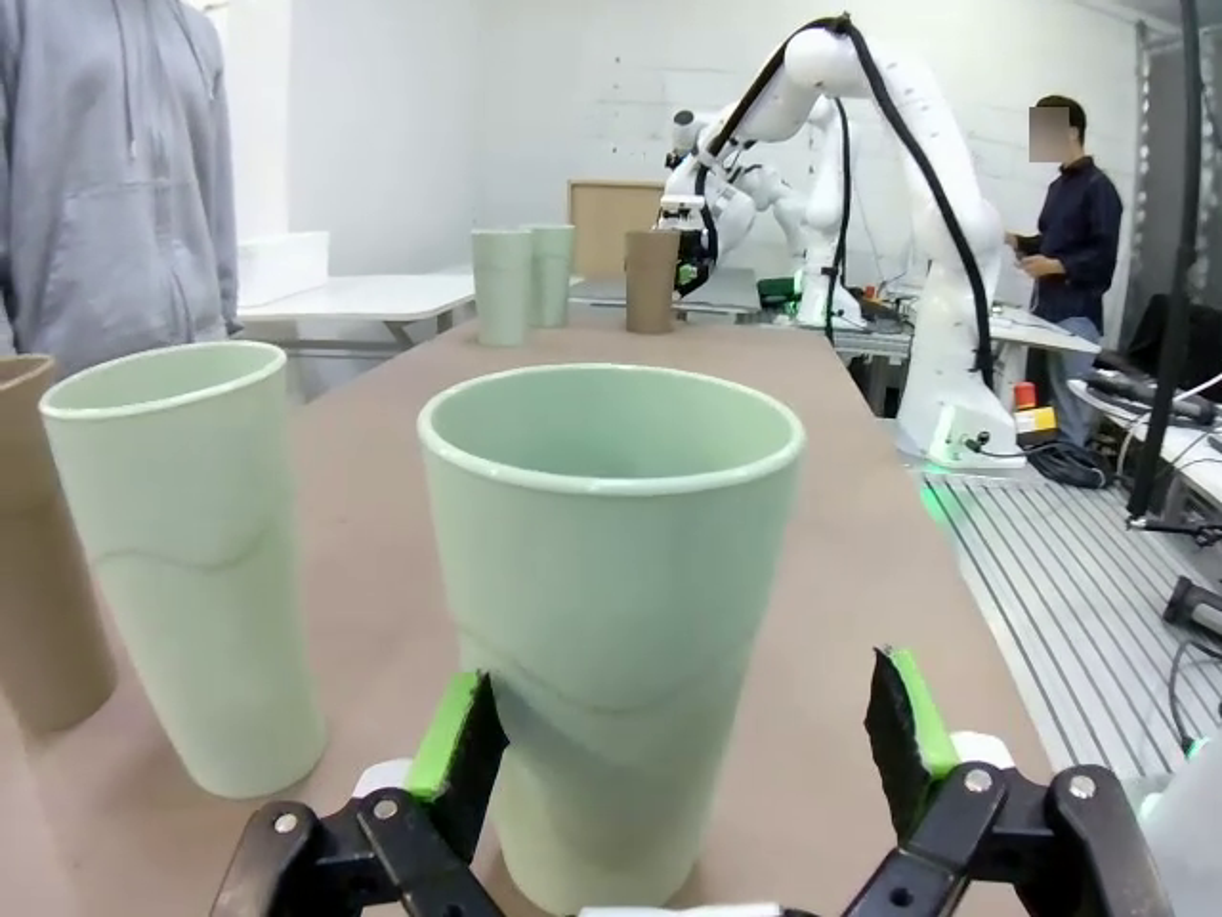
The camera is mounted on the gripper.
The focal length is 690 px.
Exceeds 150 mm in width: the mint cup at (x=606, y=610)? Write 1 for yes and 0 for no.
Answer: 0
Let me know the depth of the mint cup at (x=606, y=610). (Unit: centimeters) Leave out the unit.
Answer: 13.1
